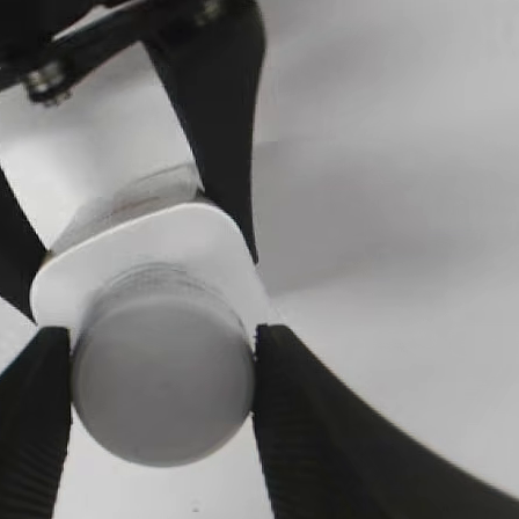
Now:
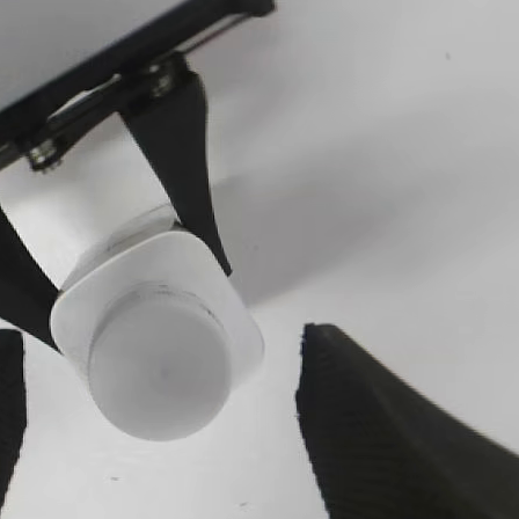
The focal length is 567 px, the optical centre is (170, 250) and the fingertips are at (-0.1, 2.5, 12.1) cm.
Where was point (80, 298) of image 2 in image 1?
[71, 270]
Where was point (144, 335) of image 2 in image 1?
[146, 333]
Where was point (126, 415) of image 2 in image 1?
[114, 428]
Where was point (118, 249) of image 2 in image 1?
[127, 215]
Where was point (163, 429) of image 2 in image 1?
[157, 452]
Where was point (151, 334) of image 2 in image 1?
[155, 334]
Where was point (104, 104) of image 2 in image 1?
[128, 27]
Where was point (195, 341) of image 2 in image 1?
[208, 349]
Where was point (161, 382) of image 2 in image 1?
[161, 398]
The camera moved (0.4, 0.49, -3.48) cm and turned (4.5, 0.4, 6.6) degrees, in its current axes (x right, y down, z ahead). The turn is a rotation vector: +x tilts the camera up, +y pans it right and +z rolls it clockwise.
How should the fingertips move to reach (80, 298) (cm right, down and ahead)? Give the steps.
Same point in image 1: (71, 270)
Lens distortion: small
Without the rotation = (71, 270) rotated by (-4.5, -0.4, -6.6) degrees = (72, 326)
Shift in y = 326 - 298 = 28 px
Pixels from centre = 326 - 250 = 76 px
Depth = (focal length * move down - pixels from centre * move ahead) / shift = (567 * 0.49 - 76 * (-3.48)) / 28 = (277.83 - (-264.48)) / 28 = 542.31 / 28 = 19.4 cm
Right of the camera = (x - centre x) * depth / focal length = (80 - 170) * 19.4 / 567 = -3.1 cm
Down from the camera = (y - centre y) * depth / focal length = (298 - 250) * 19.4 / 567 = 1.6 cm
From the fingertips = (right, down, depth) - fingertips = (-3.1, 1.6, 19.4) - (-0.1, 2.5, 12.1) = (-3.0, -0.9, 7.3) cm
Between the fingers? no
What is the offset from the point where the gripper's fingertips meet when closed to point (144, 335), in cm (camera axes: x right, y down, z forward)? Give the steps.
Same point in image 1: (146, 333)
Lens distortion: small
Without the rotation = (146, 333) rotated by (-4.5, -0.4, -6.6) degrees = (154, 382)
Shift in y = 382 - 335 = 47 px
Pixels from centre = 382 - 250 = 132 px
Depth = (focal length * move down - pixels from centre * move ahead) / shift = (567 * 0.49 - 132 * (-3.48)) / 47 = (277.83 - (-459.36)) / 47 = 737.19 / 47 = 15.7 cm
Right of the camera = (x - centre x) * depth / focal length = (144 - 170) * 15.7 / 567 = -0.7 cm
Down from the camera = (y - centre y) * depth / focal length = (335 - 250) * 15.7 / 567 = 2.4 cm
From the fingertips = (right, down, depth) - fingertips = (-0.7, 2.4, 15.7) - (-0.1, 2.5, 12.1) = (-0.6, -0.1, 3.6) cm
Between the fingers? no
